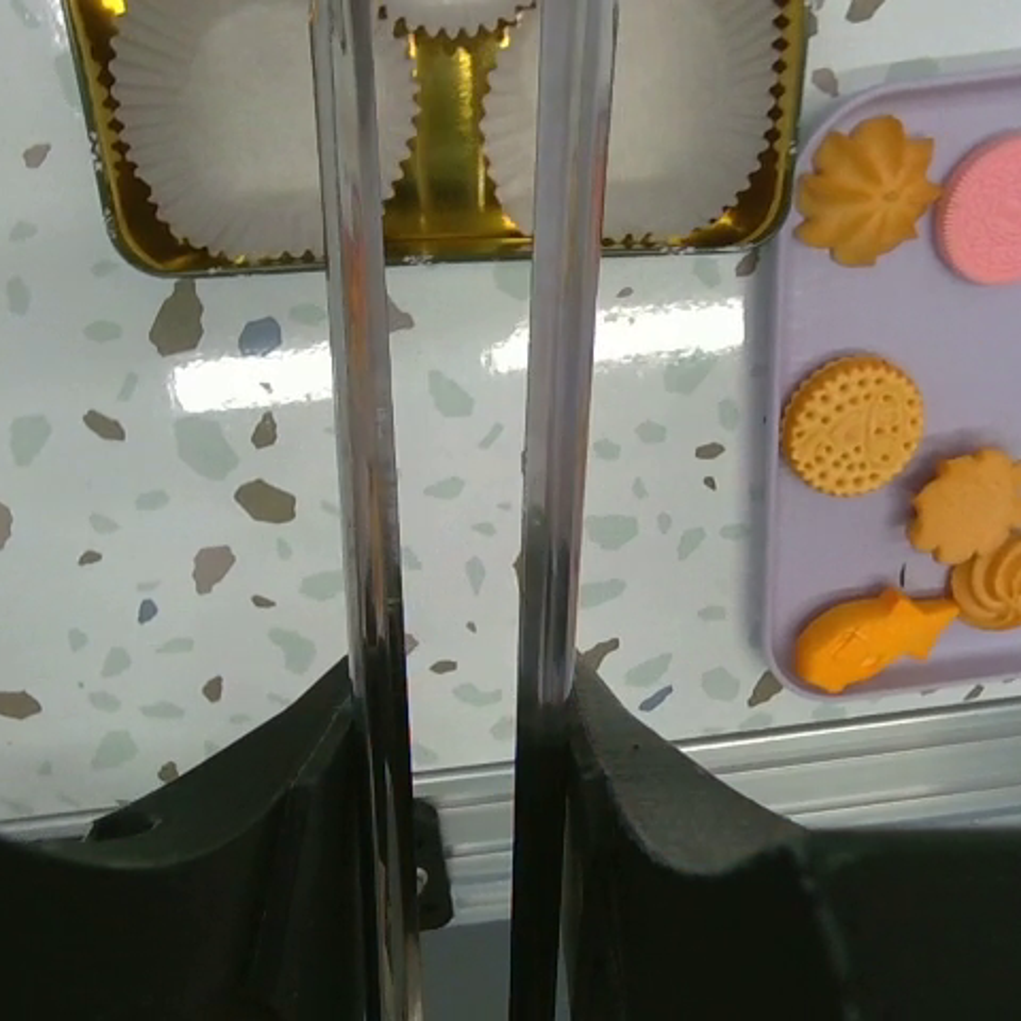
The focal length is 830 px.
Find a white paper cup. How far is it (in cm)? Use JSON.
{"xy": [211, 75], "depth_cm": 22.9}
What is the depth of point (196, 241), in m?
0.221
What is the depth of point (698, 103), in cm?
24.1
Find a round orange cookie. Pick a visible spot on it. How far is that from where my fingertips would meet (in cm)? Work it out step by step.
Where the fingertips would meet: pixel (469, 654), depth ~ 14.8 cm
Round orange cookie: pixel (854, 415), depth ~ 27.5 cm
Forward = object depth - fingertip depth = 27.5 - 14.8 = 12.7 cm
Right of the fingertips ~ 12.1 cm
Down from the fingertips ~ -5.8 cm
Straight-line distance = sqrt(forward**2 + right**2 + down**2) = sqrt(12.7**2 + 12.1**2 + (-5.8)**2) = 18.5 cm
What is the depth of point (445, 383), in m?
0.275
